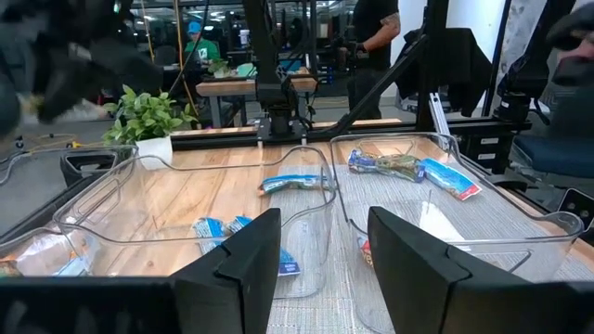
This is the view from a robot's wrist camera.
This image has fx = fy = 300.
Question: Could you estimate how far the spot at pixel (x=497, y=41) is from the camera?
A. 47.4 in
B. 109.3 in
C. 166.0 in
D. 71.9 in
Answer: B

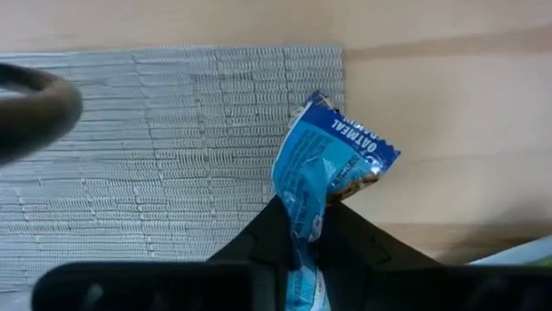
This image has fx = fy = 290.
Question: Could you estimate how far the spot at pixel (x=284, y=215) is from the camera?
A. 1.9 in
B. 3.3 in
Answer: B

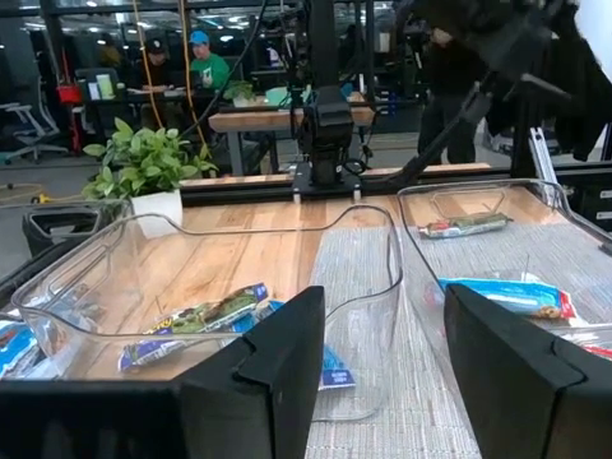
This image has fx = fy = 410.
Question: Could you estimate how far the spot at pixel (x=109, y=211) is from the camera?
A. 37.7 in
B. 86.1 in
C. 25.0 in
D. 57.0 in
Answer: C

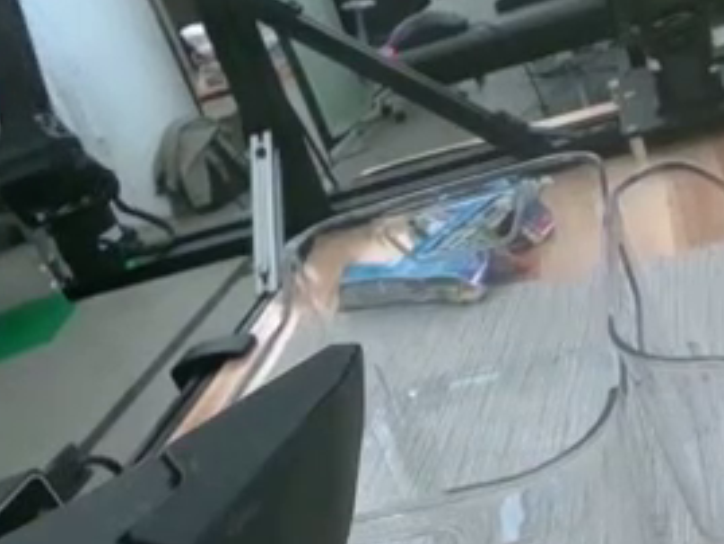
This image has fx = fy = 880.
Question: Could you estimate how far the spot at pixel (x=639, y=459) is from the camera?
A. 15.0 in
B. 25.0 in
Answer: A

